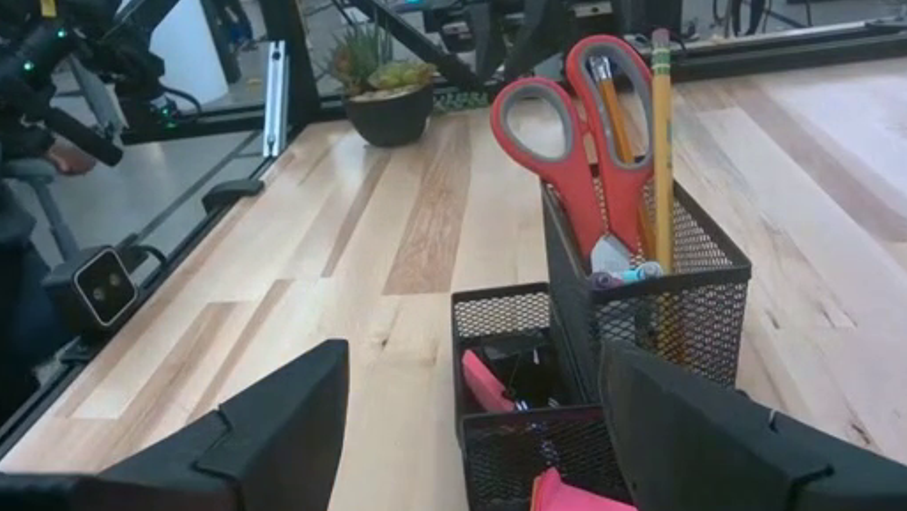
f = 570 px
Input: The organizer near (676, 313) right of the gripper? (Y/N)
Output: Y
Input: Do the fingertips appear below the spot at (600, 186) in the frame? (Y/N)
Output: Y
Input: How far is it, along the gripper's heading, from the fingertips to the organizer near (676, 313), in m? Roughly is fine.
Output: approximately 0.08 m
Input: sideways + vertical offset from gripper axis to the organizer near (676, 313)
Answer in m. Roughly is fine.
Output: 0.07 m right and 0.03 m down
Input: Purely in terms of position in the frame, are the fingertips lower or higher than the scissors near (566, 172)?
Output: lower
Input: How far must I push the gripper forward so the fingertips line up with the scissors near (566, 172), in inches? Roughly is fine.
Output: approximately 6 in
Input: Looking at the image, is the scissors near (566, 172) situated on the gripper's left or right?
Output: right
